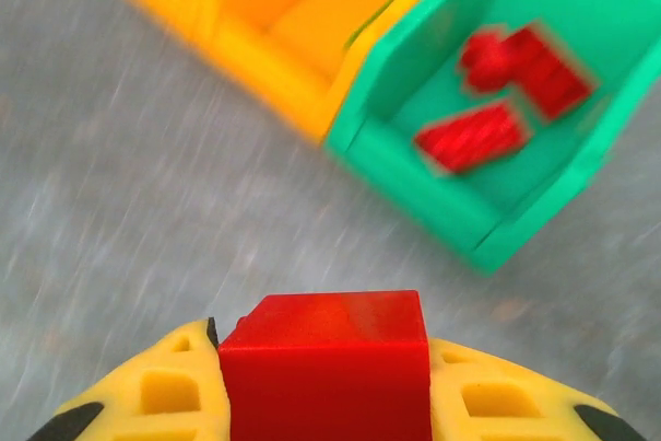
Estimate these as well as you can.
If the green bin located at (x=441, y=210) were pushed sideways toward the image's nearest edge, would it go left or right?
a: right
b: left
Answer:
a
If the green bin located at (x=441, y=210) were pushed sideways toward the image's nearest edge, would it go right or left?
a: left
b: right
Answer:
b
